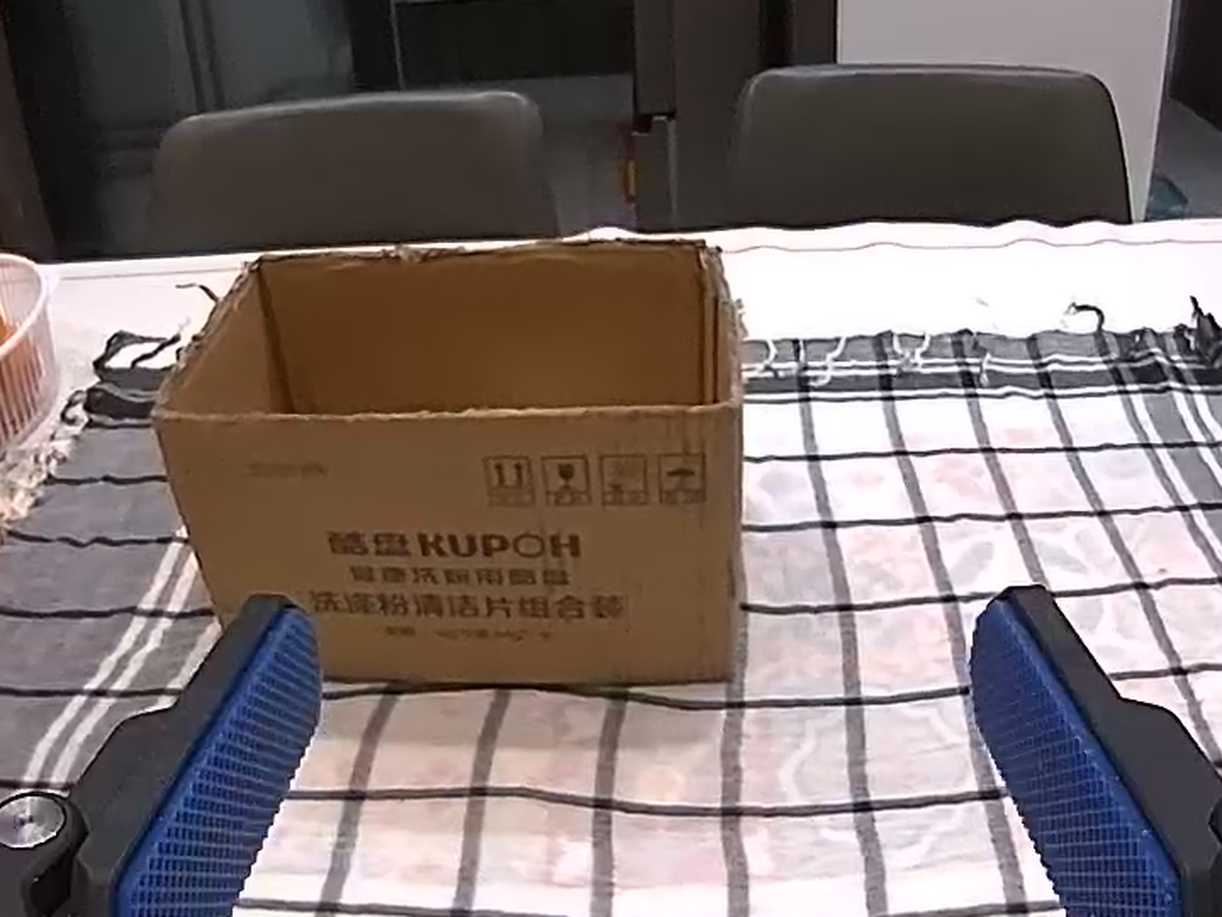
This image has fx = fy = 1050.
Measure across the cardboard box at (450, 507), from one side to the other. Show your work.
Actual size ≈ 20.4 cm
Opposite edges: (445, 251), (454, 680)
Size in the image = sqrt((454 - 445)^2 + (680 - 251)^2) = 429 px
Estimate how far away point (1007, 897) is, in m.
0.339
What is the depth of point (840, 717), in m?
0.428
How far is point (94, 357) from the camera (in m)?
0.723
